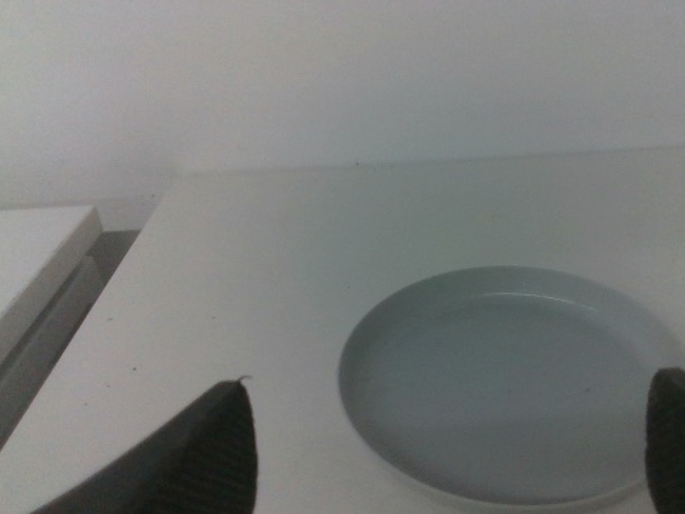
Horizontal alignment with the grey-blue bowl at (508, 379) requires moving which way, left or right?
right
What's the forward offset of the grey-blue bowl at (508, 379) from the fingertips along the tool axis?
21.2cm
